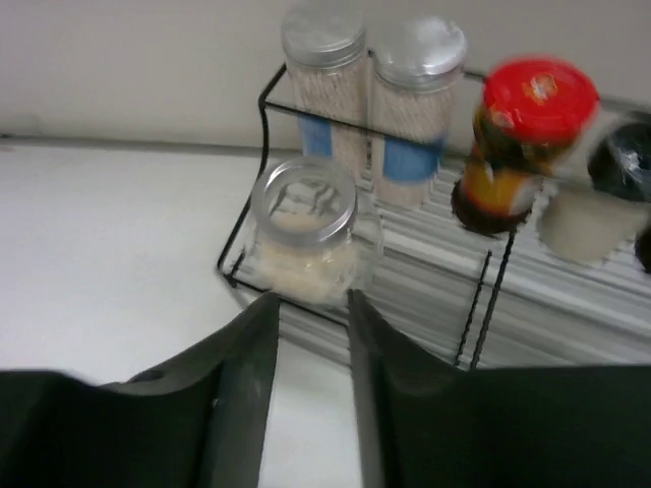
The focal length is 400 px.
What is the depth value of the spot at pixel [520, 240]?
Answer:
Along the camera's viewing axis, the spot at pixel [520, 240] is 493 mm out.
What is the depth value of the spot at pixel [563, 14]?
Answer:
Along the camera's viewing axis, the spot at pixel [563, 14] is 385 mm out.
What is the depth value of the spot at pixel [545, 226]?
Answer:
Along the camera's viewing axis, the spot at pixel [545, 226] is 323 mm out.
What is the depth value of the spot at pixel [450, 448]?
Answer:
Along the camera's viewing axis, the spot at pixel [450, 448] is 31 mm out.
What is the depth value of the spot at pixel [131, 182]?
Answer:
Along the camera's viewing axis, the spot at pixel [131, 182] is 576 mm out.
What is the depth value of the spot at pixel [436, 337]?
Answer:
Along the camera's viewing axis, the spot at pixel [436, 337] is 446 mm out.
